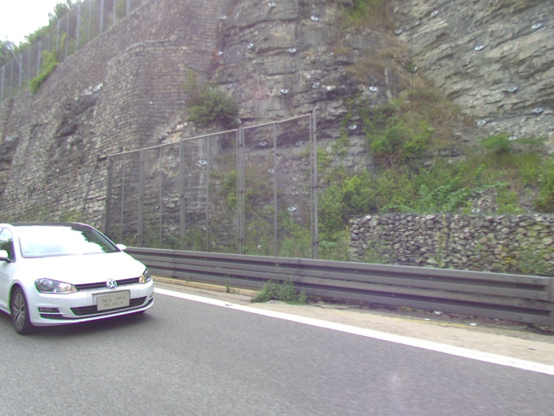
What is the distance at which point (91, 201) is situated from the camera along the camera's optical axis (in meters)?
17.3

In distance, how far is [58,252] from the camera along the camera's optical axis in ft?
25.7

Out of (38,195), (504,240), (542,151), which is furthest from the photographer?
(38,195)

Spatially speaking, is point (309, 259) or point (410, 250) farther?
point (309, 259)

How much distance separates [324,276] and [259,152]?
32.3 feet

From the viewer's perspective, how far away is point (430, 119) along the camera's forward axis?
1554cm

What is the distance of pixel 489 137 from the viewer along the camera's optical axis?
49.4 ft

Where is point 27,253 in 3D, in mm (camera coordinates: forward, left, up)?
(7613, 4221, -745)

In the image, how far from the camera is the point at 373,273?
286 inches

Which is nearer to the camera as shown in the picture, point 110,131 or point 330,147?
point 330,147

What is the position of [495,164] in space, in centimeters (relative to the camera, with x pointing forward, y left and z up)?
(1406, -715, 138)

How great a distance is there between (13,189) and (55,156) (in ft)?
15.7

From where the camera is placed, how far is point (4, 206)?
2439cm

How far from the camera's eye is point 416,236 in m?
8.15

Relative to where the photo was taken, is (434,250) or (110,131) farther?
(110,131)

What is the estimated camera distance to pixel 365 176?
15.1m

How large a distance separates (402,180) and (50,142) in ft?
57.7

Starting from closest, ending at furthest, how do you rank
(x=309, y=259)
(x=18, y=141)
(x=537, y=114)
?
(x=309, y=259) → (x=537, y=114) → (x=18, y=141)

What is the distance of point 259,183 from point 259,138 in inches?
95.3

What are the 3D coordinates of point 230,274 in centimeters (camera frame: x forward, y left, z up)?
(933, 97, -138)

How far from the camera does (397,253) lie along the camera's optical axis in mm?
7948

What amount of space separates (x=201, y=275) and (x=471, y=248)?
5.82 meters

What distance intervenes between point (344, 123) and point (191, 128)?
5675 millimetres
